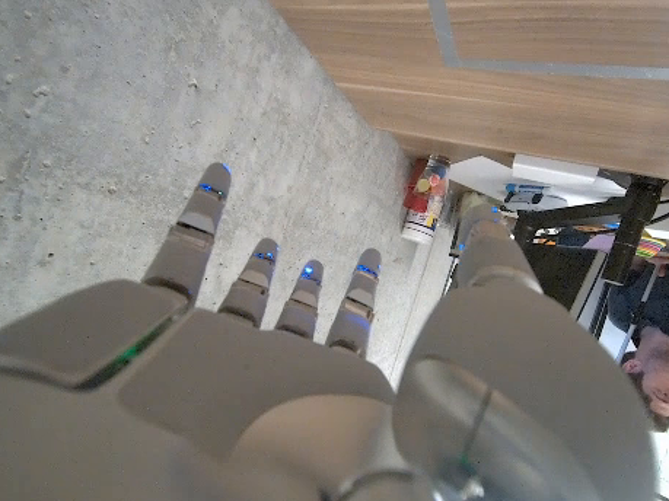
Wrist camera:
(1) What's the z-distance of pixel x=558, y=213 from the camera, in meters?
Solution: About 0.658 meters.
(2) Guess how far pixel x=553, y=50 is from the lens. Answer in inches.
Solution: I'd say 12.5 inches.
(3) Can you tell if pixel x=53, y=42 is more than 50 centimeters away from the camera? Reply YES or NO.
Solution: NO.
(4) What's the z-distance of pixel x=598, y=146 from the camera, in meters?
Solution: 0.454 meters, roughly.
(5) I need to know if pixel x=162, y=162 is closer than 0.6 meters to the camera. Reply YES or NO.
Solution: YES.
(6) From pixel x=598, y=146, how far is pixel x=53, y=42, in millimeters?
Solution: Best guess: 641 millimeters.
